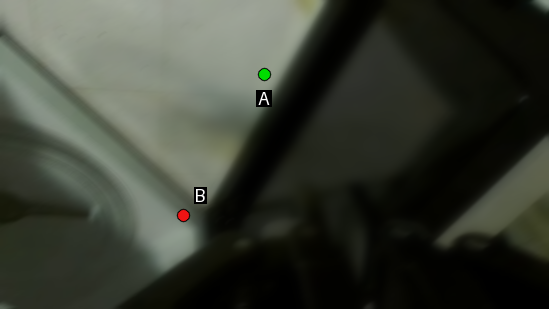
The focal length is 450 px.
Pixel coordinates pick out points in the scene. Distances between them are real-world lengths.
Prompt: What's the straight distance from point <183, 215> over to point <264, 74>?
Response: roughly 17.5 cm

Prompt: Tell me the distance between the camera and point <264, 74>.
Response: The camera is 45.0 cm from point <264, 74>.

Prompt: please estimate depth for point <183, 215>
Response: Somewhere near 48.6 cm.

